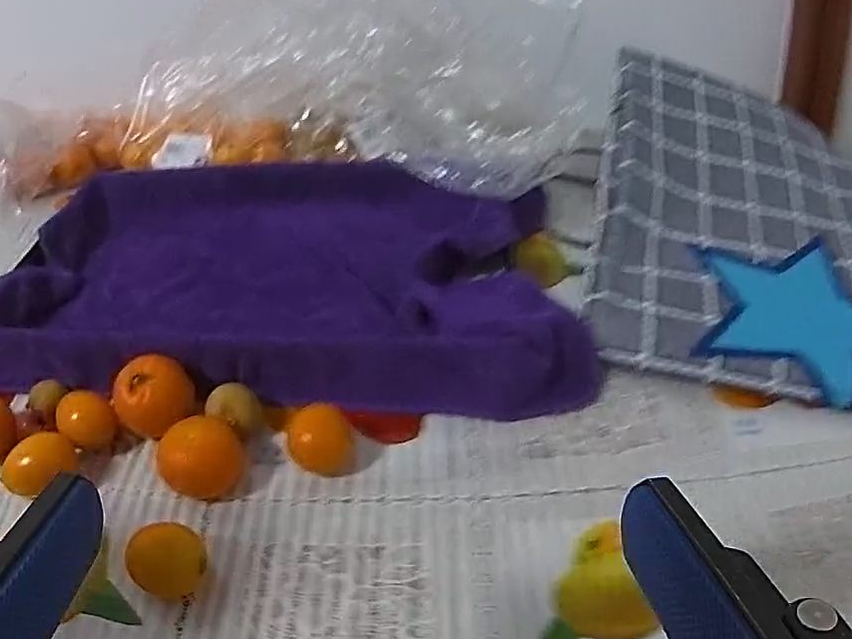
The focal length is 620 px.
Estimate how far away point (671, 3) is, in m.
0.525
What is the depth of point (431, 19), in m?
0.383
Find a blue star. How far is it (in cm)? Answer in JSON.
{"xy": [796, 311], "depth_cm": 31.0}
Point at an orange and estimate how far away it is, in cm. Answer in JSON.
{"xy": [198, 454], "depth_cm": 26.2}
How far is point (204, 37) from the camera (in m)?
0.534
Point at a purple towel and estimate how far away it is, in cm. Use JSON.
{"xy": [308, 284], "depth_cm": 39.3}
